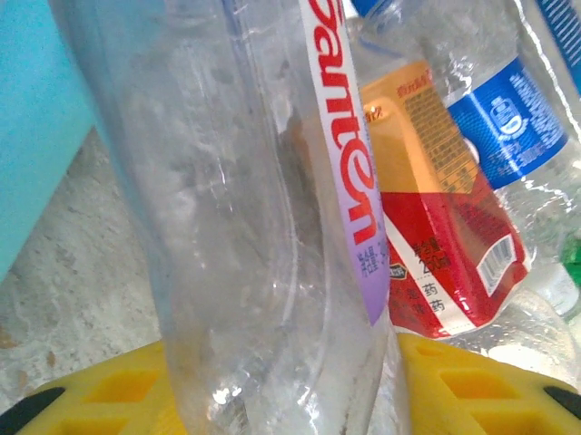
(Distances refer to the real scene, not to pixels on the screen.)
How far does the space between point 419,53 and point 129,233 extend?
0.13 metres

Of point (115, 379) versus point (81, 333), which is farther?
point (81, 333)

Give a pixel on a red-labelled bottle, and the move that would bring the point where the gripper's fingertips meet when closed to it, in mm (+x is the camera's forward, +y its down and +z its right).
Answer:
(436, 208), offset (19, -38, 43)

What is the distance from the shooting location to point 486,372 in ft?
0.22

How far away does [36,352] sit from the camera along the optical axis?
0.369ft

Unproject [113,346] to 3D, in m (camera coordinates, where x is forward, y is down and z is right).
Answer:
(0.121, 0.044, -0.063)

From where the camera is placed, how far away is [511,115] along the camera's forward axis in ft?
0.45

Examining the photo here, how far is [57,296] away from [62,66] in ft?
0.24

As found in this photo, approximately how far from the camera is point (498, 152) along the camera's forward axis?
14.1cm

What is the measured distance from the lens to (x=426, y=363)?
2.76 inches

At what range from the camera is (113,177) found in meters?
0.13

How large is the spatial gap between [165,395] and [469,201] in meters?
0.10

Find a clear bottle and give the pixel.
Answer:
(246, 227)

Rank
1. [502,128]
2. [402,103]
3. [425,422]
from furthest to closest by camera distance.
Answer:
[502,128] > [402,103] > [425,422]

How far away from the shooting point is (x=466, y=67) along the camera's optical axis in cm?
13.7

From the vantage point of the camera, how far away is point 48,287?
0.12m

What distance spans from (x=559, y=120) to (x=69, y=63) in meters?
0.18

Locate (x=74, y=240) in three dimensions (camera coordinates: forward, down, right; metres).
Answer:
(0.120, 0.008, -0.075)

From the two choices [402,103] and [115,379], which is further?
[402,103]
